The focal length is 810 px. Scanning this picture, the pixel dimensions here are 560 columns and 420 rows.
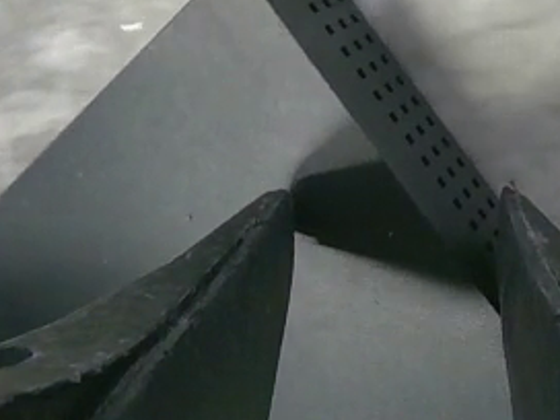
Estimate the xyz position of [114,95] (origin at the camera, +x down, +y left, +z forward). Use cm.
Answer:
(-2.3, 3.3, 17.0)

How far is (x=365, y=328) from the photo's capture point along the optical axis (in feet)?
0.521

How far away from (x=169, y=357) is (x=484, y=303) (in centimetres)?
7.4

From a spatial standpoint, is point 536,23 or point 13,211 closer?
point 536,23

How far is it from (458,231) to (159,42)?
6.7 centimetres

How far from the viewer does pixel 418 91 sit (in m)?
0.158

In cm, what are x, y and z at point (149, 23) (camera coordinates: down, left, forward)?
(-4.3, 3.0, 18.9)

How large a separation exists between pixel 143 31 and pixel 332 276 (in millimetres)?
76

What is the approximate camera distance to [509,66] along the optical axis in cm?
14.8

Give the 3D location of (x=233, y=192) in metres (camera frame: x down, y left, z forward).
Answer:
(-0.004, 0.009, 0.162)

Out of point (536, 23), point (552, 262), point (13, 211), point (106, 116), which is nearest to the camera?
point (552, 262)

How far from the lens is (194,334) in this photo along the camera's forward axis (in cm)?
9.2

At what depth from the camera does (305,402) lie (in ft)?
0.575

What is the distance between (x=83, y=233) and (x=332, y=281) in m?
0.063

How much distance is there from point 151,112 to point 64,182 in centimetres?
3.3

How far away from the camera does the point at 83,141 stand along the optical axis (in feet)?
0.590

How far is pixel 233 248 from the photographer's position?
11.6 centimetres

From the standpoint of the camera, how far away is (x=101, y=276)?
193 mm

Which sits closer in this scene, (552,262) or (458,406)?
(552,262)

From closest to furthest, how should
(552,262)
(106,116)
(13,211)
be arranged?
1. (552,262)
2. (106,116)
3. (13,211)

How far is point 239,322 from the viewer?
0.369ft

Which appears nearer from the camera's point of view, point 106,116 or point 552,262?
point 552,262
